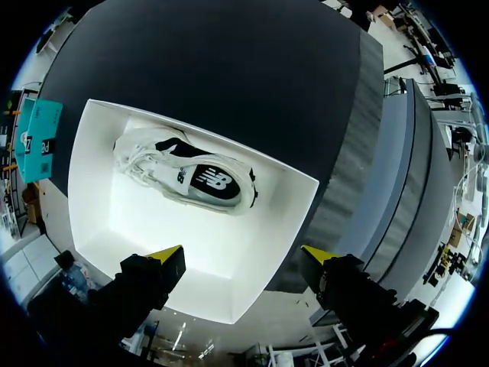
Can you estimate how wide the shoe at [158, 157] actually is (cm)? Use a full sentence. To fit around the shoe at [158, 157], the fingers should spread 8.9 centimetres.
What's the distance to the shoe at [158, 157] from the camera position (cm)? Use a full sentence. In this image, the depth of the shoe at [158, 157] is roughly 21.4 centimetres.
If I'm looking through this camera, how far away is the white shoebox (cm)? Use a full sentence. The camera is separated from the white shoebox by 31.6 centimetres.
